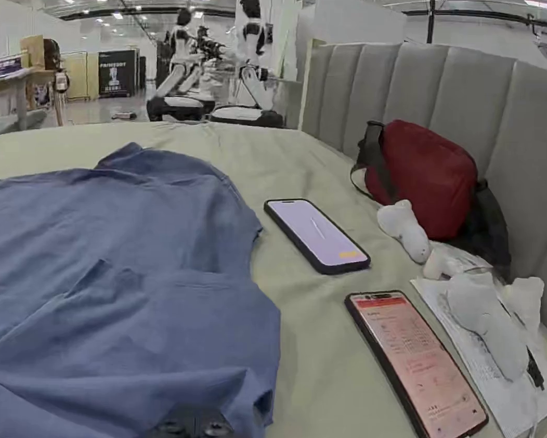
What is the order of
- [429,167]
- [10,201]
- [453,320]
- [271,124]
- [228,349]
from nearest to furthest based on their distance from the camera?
[228,349]
[453,320]
[10,201]
[429,167]
[271,124]

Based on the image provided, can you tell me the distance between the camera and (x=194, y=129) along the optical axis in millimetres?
900

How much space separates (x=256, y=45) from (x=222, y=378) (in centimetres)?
301.9

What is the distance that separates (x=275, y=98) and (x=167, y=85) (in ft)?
4.405

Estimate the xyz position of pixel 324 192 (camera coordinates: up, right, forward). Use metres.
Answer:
(0.049, 0.093, 0.537)

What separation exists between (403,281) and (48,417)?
0.362 meters

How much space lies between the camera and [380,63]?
70.8 centimetres

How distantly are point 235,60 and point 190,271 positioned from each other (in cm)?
291.1

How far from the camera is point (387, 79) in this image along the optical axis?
690mm

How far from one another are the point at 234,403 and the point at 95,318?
12.3 centimetres

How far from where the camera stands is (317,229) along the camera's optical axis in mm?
385

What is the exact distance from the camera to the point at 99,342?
0.168 metres

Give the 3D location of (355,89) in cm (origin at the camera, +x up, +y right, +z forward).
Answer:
(37.9, 25.1, 82.0)

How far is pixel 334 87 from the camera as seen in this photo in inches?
36.20

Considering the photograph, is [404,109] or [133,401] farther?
[404,109]

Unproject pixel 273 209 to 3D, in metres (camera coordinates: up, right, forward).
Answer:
(0.013, 0.001, 0.409)

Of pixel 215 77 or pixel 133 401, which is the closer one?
pixel 133 401

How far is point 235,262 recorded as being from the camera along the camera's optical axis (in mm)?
290

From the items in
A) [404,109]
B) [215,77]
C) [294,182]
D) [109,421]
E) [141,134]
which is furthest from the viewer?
[215,77]

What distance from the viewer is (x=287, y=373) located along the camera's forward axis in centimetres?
19.0

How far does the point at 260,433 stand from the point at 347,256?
0.768ft

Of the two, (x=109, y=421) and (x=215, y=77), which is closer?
(x=109, y=421)

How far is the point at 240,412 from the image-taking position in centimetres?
13.8
